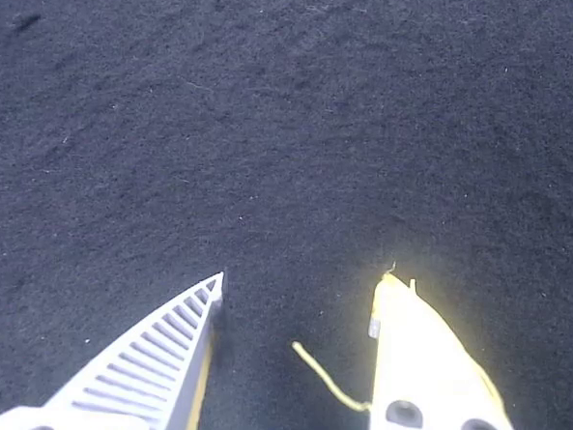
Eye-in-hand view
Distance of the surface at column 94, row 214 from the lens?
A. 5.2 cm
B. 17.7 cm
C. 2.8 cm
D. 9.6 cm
B
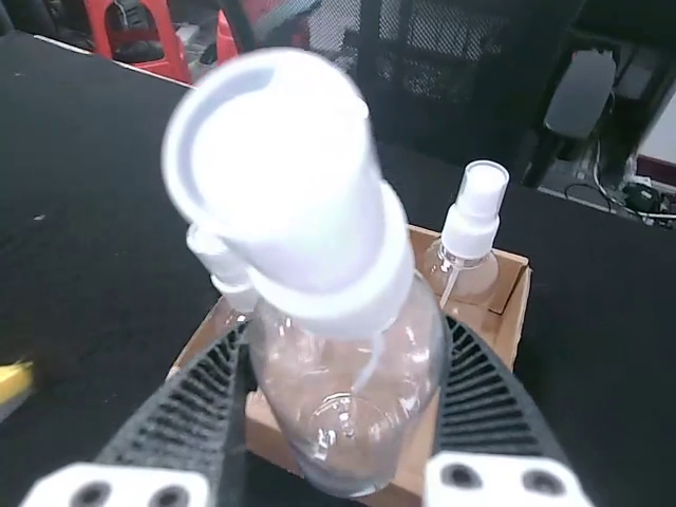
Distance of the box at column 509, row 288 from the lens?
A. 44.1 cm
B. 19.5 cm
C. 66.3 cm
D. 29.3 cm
D
